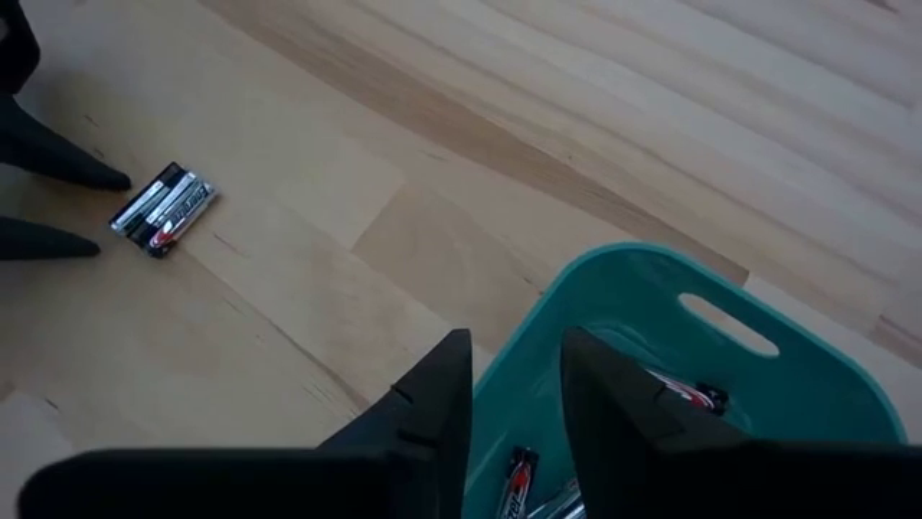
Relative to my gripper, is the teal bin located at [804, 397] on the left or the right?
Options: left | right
right
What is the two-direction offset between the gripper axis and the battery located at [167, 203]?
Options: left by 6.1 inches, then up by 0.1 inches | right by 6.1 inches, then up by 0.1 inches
left by 6.1 inches, then up by 0.1 inches
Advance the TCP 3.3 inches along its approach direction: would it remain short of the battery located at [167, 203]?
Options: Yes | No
Yes
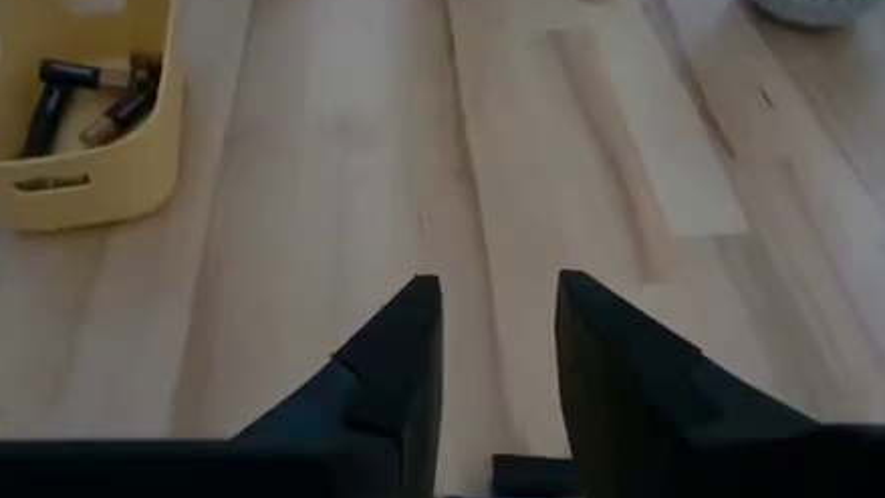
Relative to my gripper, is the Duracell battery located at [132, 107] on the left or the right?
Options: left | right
left
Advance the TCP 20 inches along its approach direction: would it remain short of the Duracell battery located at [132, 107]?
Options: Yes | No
No
